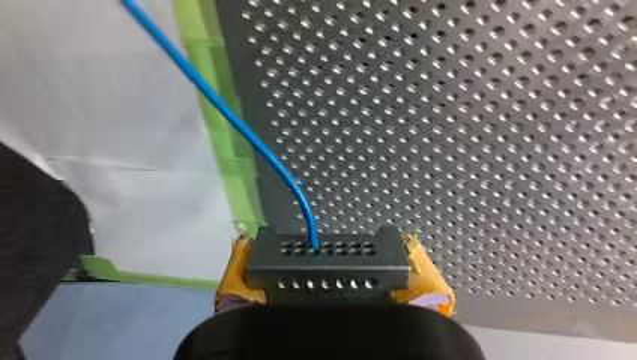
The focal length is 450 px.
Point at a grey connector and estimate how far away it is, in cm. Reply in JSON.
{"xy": [331, 255], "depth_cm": 11.6}
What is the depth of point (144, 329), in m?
0.736
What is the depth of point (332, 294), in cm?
11.4
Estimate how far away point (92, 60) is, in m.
0.450
